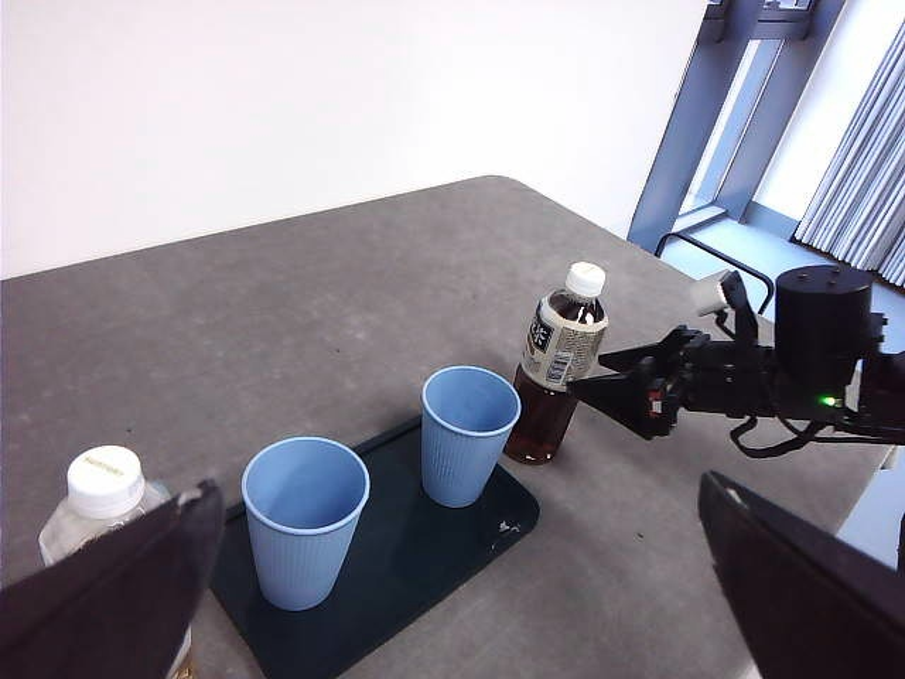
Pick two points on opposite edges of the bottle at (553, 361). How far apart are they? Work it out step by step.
Physical size ≈ 6.0 cm
Edge pixels: (524, 351), (586, 373)
Size in the image = √((586 - 524)² + (373 - 351)²) = 66 px
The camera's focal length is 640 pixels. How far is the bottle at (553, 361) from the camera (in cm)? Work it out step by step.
Distance from the camera = focal length · physical size / size in the image = 640 · 6.0 / 66 = 58.2 cm
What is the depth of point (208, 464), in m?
0.57
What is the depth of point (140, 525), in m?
0.10
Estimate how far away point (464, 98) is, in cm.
106.7
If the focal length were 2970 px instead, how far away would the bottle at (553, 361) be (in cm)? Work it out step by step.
Distance from the camera = focal length · physical size / size in the image = 2970 · 6.0 / 66 = 270.0 cm
